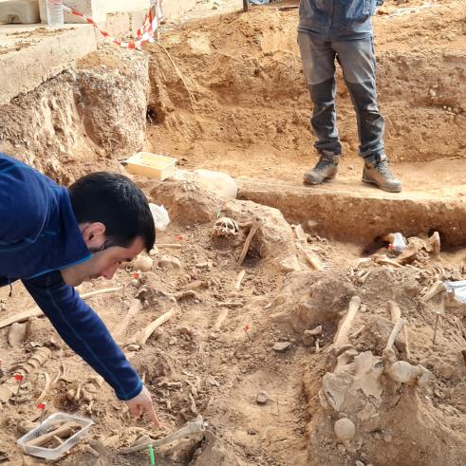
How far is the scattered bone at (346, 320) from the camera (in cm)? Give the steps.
Edges: (356, 295), (338, 348)
Physical size ≈ 27.1 cm
Size in the image = √((356 - 338)² + (348 - 295)²) = 56 px
Focal length ≈ 650 px
Distance = focal length × physical size / size in the image = 650 × 27.1 / 56 = 314.6 cm
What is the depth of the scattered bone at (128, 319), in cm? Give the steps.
Edges: (139, 299), (114, 338)
Physical size ≈ 28.2 cm
Size in the image = √((139 - 114)² + (338 - 299)²) = 46 px
Distance = focal length × physical size / size in the image = 650 × 28.2 / 46 = 398.5 cm
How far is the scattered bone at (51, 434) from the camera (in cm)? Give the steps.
Edges: (35, 446), (77, 424)
Physical size ≈ 21.4 cm
Size in the image = √((77 - 35)² + (446 - 424)²) = 47 px
Distance = focal length × physical size / size in the image = 650 × 21.4 / 47 = 296.0 cm
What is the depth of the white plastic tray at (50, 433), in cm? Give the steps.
Edges: (29, 455), (82, 416)
Physical size ≈ 28.9 cm
Size in the image = √((82 - 29)² + (455 - 416)²) = 66 px
Distance = focal length × physical size / size in the image = 650 × 28.9 / 66 = 284.6 cm
